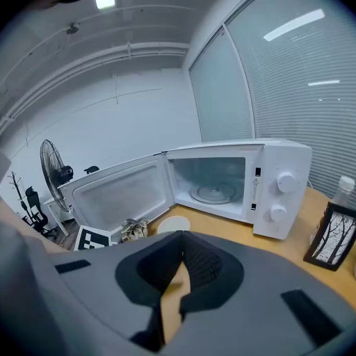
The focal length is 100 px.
As far as I can tell, the cup located at (173, 224) is 375 millimeters from the camera.
As far as I can tell, the point at (110, 209) is 295 millimeters from the camera.
As far as I can tell, the point at (256, 136) is 819 millimeters from the camera.
As far as I can tell, the point at (184, 107) is 1741 millimeters from the camera.
